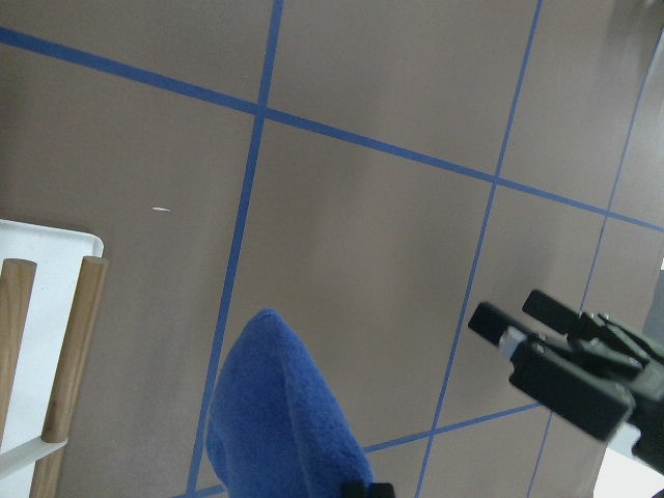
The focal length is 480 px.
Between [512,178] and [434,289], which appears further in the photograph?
[512,178]

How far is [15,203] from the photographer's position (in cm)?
34.8

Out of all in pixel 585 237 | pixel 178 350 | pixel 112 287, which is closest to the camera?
pixel 112 287

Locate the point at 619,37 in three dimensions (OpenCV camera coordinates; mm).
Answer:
(504, -375, 841)

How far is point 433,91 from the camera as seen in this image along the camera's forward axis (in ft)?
1.918

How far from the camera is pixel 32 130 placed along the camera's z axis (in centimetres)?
34.4

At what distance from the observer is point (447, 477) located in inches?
32.02

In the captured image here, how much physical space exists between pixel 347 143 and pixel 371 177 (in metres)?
0.055

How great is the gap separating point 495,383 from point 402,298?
1.071 ft

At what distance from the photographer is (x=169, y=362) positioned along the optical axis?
0.451 metres

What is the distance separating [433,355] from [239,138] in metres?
0.436

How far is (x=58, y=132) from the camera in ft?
1.162

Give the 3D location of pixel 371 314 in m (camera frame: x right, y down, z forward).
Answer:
(0.050, 0.079, 0.608)

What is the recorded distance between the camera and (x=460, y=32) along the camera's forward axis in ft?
1.938

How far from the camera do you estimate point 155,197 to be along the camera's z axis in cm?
40.9

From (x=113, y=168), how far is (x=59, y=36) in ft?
0.323

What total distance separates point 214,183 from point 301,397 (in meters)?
0.285

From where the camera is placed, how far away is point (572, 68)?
76.6 centimetres

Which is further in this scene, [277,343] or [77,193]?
[77,193]

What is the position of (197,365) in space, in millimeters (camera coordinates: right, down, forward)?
(-131, 111, 470)

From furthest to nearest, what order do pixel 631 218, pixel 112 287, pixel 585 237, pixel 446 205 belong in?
pixel 631 218, pixel 585 237, pixel 446 205, pixel 112 287

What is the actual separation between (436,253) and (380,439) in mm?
271
